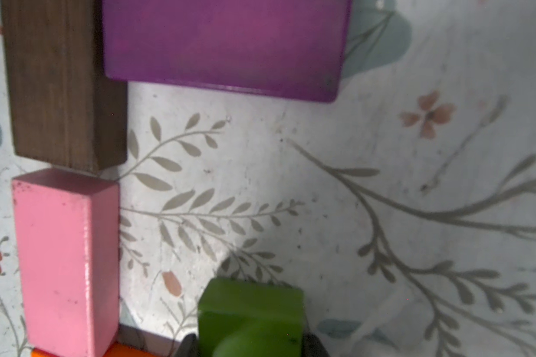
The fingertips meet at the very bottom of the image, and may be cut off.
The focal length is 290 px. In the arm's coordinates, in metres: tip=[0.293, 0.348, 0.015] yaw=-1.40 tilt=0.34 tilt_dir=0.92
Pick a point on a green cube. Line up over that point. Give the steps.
Green cube: pixel (251, 316)
Spot straight below the gripper: (255, 350)
Gap right in the picture ≈ 0.001 m
Gap up in the picture ≈ 0.019 m
Picture right, in the arm's axes = (cos(yaw), sin(yaw)) = (cos(-1.40), sin(-1.40)) = (0.170, -0.985)
Picture up, in the arm's axes = (-sin(yaw), cos(yaw)) = (0.985, 0.170)
Move = gap right × picture right + gap up × picture up = 0.001 × (0.170, -0.985) + 0.019 × (0.985, 0.170) = (0.019, 0.002) m
Target = tip + move = (0.293, 0.348) + (0.019, 0.002) = (0.312, 0.350) m
Distance to move = √(0.019² + 0.002²) = 0.019 m
Lined up before moving (within 0.02 m)? 0.019 < 0.02, so yes
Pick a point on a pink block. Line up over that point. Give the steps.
Pink block: pixel (60, 262)
Spot straight below the gripper: (255, 350)
Gap right in the picture ≈ -0.062 m
Gap up in the picture ≈ 0.027 m
Picture right, in the arm's axes = (cos(yaw), sin(yaw)) = (cos(-1.40), sin(-1.40)) = (0.170, -0.985)
Picture up, in the arm's axes = (-sin(yaw), cos(yaw)) = (0.985, 0.170)
Move = gap right × picture right + gap up × picture up = -0.062 × (0.170, -0.985) + 0.027 × (0.985, 0.170) = (0.016, 0.066) m
Target = tip + move = (0.293, 0.348) + (0.016, 0.066) = (0.309, 0.414) m
Distance to move = √(0.016² + 0.066²) = 0.068 m
Lined up before moving (within 0.02 m)? 0.068 ≥ 0.02, so no
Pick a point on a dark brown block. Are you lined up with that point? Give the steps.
Dark brown block: pixel (57, 50)
Spot straight below the gripper: (255, 350)
Gap right in the picture ≈ -0.051 m
Gap up in the picture ≈ 0.086 m
Picture right, in the arm's axes = (cos(yaw), sin(yaw)) = (cos(-1.40), sin(-1.40)) = (0.170, -0.985)
Picture up, in the arm's axes = (-sin(yaw), cos(yaw)) = (0.985, 0.170)
Move = gap right × picture right + gap up × picture up = -0.051 × (0.170, -0.985) + 0.086 × (0.985, 0.170) = (0.076, 0.065) m
Target = tip + move = (0.293, 0.348) + (0.076, 0.065) = (0.369, 0.413) m
Distance to move = √(0.076² + 0.065²) = 0.100 m
Lined up (within 0.02 m)? 0.100 ≥ 0.02, so no
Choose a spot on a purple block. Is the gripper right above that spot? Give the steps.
Purple block: pixel (228, 19)
Spot straight below the gripper: (255, 350)
Gap right in the picture ≈ -0.004 m
Gap up in the picture ≈ 0.090 m
Picture right, in the arm's axes = (cos(yaw), sin(yaw)) = (cos(-1.40), sin(-1.40)) = (0.170, -0.985)
Picture up, in the arm's axes = (-sin(yaw), cos(yaw)) = (0.985, 0.170)
Move = gap right × picture right + gap up × picture up = -0.004 × (0.170, -0.985) + 0.090 × (0.985, 0.170) = (0.088, 0.019) m
Target = tip + move = (0.293, 0.348) + (0.088, 0.019) = (0.381, 0.367) m
Distance to move = √(0.088² + 0.019²) = 0.090 m
Lined up (within 0.02 m)? 0.090 ≥ 0.02, so no
